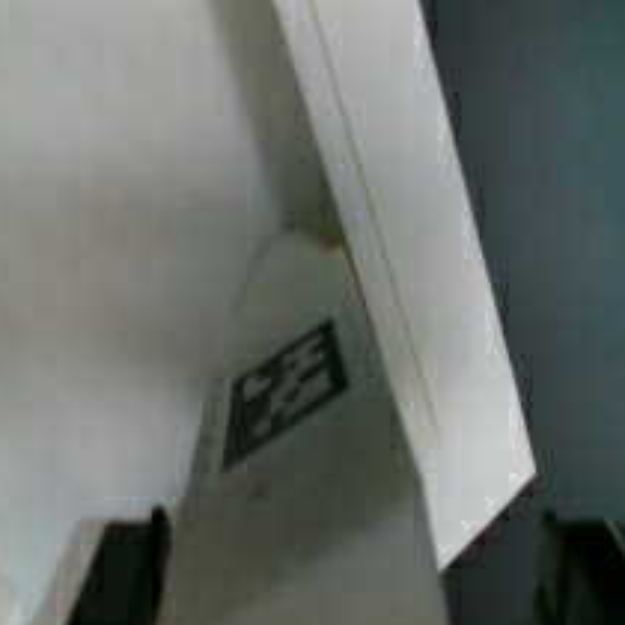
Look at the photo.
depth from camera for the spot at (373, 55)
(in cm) 10.0
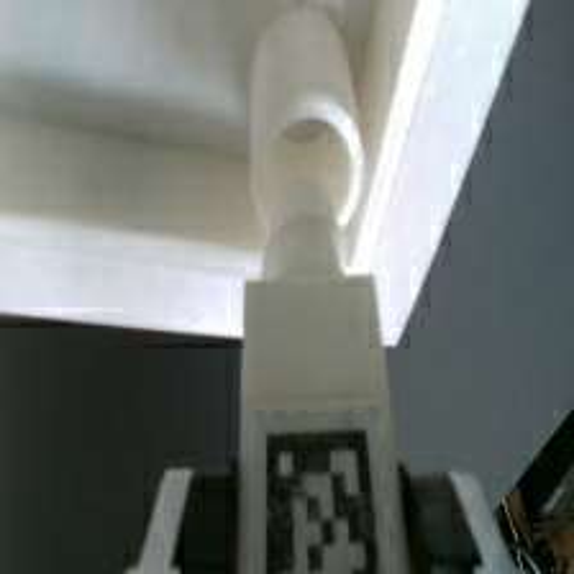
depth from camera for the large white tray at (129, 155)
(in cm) 13.5
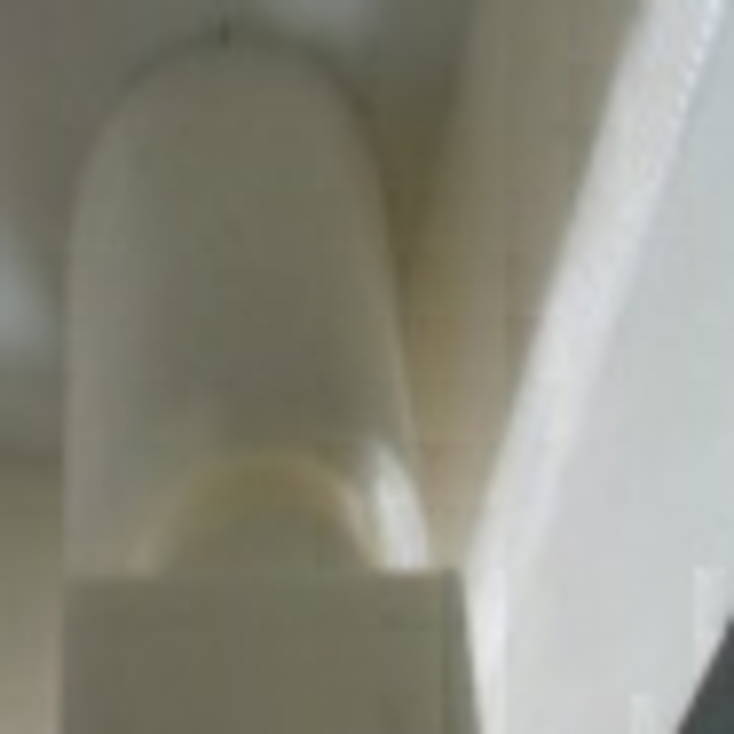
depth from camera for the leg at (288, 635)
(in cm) 9.2
